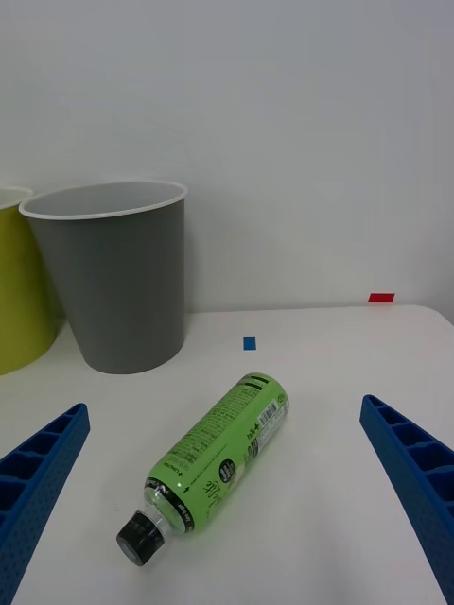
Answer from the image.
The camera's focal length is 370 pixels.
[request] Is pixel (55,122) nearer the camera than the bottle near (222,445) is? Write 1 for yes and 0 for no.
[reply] 0
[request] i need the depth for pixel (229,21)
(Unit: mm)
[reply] I'd say 462 mm.
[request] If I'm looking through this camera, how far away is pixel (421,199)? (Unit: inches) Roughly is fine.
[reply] I'd say 23 in.
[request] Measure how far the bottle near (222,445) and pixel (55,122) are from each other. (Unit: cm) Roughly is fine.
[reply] The distance is about 49 cm.
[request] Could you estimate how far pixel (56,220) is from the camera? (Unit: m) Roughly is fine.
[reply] Roughly 0.39 m.
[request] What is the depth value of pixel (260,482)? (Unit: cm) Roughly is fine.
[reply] Close to 36 cm.
